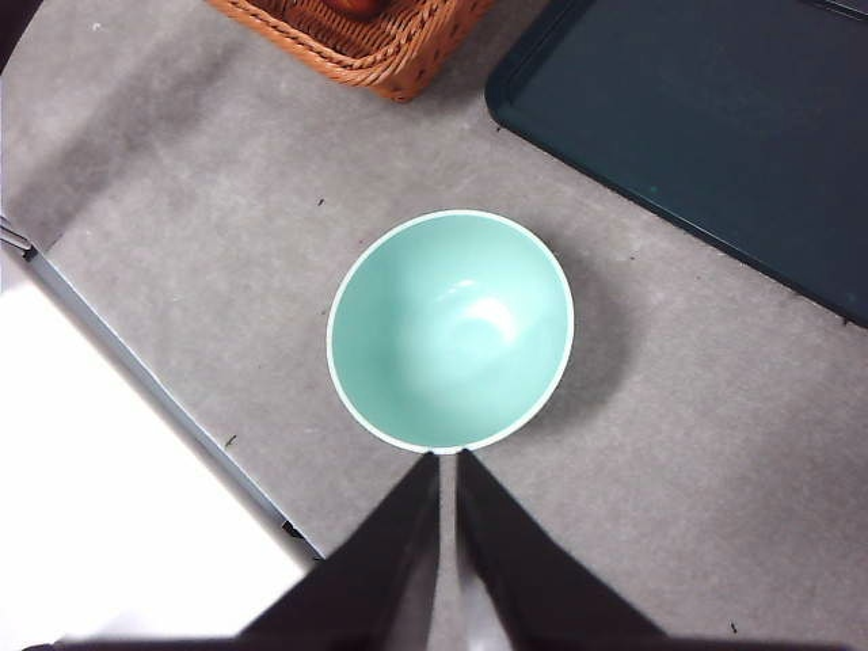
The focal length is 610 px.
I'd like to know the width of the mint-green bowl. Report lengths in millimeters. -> 122
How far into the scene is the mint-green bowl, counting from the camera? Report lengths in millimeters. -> 342
